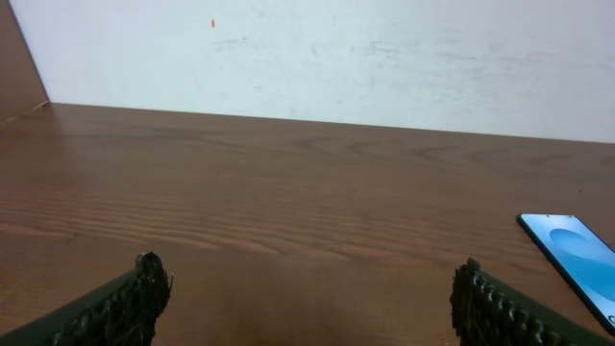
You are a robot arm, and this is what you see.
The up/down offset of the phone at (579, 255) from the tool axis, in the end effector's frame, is 154 millimetres down.
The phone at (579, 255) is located 379 millimetres from the end effector's fingertips.
